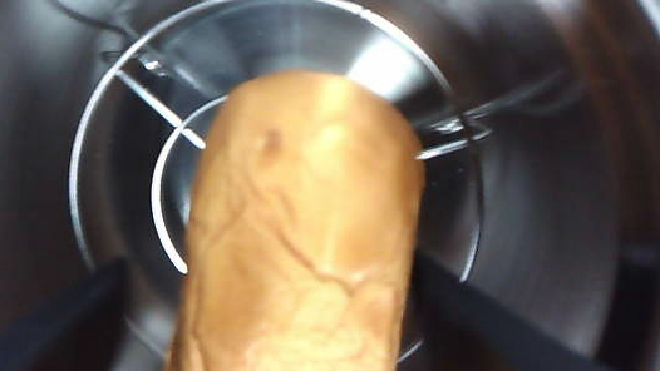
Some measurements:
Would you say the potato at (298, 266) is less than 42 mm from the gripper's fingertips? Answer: Yes
